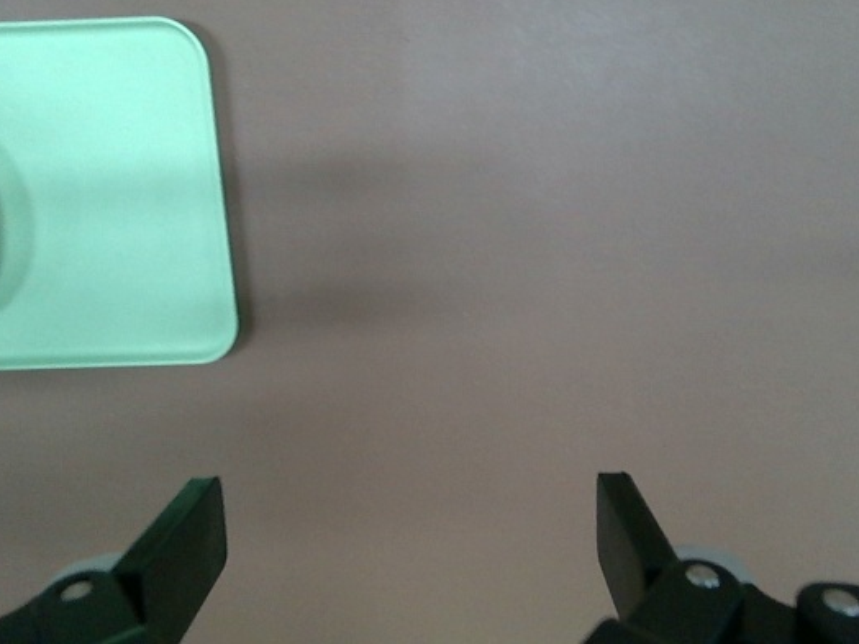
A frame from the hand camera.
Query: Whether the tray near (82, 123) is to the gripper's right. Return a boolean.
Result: false
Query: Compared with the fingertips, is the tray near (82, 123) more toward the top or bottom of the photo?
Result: top
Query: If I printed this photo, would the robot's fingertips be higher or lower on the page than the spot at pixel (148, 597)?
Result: higher
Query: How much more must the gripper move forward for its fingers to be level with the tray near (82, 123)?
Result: 12.9 in
